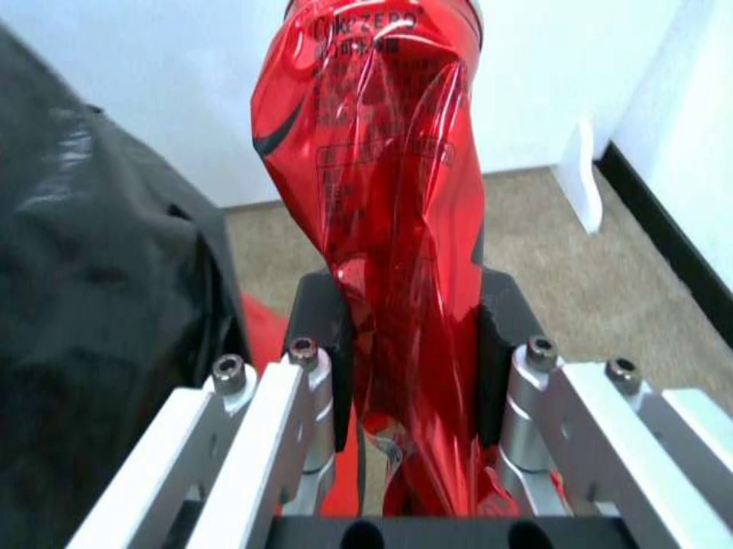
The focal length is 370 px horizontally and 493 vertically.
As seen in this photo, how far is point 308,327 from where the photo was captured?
9.2 cm

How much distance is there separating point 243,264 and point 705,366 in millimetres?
818

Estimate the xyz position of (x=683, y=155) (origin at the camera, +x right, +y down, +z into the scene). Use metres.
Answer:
(0.588, -0.164, 0.693)

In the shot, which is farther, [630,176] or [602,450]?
[630,176]

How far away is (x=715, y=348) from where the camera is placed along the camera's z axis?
66.0cm

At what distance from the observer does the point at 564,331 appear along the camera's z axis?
656 millimetres

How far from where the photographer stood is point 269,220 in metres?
0.726

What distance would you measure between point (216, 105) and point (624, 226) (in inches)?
31.80

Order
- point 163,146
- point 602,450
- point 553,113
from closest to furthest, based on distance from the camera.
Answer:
point 602,450
point 163,146
point 553,113

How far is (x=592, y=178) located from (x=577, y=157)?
9.9 centimetres

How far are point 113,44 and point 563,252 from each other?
787 mm

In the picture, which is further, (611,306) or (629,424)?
(611,306)

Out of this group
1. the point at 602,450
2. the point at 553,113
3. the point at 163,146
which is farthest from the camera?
the point at 553,113

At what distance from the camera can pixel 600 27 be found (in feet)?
2.087

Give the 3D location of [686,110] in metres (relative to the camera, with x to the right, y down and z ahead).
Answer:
(0.578, -0.222, 0.678)

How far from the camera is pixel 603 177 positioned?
84.9 centimetres

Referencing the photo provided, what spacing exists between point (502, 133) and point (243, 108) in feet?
1.593

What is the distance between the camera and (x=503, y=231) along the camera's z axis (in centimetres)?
74.9

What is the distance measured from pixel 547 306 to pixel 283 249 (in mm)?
490

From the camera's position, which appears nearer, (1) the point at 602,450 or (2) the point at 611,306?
(1) the point at 602,450

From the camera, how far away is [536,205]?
789 mm

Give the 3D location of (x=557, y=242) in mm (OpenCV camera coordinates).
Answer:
(379, -47, 747)

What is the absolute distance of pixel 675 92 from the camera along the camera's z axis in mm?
689
